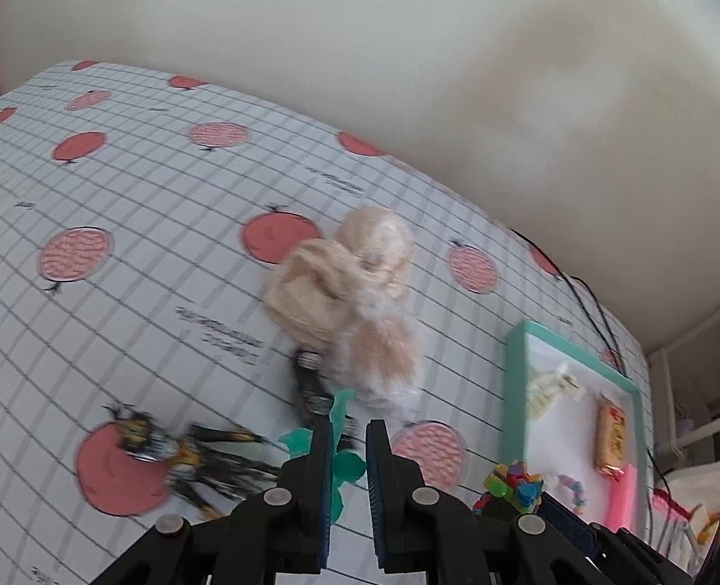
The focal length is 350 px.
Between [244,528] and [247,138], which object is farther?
[247,138]

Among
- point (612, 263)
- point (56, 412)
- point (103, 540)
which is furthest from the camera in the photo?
point (612, 263)

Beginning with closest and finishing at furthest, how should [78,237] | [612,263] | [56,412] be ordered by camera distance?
[56,412] → [78,237] → [612,263]

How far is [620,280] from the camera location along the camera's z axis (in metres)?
0.467

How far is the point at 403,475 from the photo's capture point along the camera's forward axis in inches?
3.25

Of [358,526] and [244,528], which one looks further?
[358,526]

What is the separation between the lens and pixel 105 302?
203 millimetres

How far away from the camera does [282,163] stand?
350 mm

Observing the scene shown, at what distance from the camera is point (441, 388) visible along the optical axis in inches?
10.22

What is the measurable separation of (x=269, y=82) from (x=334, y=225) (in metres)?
0.333

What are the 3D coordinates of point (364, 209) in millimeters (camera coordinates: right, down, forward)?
(4, -65, 267)

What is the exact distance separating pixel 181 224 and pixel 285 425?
0.613 feet

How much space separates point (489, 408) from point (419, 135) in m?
0.380

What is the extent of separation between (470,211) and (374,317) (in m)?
0.264

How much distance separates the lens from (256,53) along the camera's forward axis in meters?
0.436

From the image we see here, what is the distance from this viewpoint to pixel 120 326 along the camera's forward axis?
198mm

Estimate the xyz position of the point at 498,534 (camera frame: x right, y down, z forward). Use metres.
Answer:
(0.034, 0.055, 0.062)

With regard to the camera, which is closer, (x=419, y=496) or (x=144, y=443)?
(x=419, y=496)

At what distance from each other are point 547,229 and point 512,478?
1.422 feet

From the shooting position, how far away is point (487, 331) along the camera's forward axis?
31.3 centimetres

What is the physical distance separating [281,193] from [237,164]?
0.063 m

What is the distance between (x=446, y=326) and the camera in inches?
11.70

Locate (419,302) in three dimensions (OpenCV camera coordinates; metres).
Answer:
(0.052, 0.008, 0.302)
